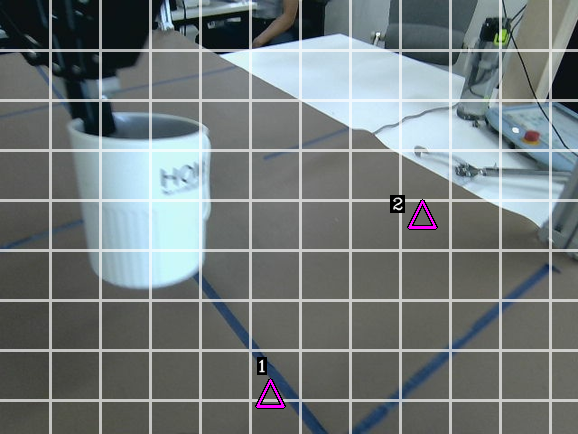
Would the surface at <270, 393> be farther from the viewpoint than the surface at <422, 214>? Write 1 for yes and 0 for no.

0

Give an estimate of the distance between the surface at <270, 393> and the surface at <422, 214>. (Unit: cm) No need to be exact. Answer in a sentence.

The surface at <270, 393> and the surface at <422, 214> are 33 cm apart.

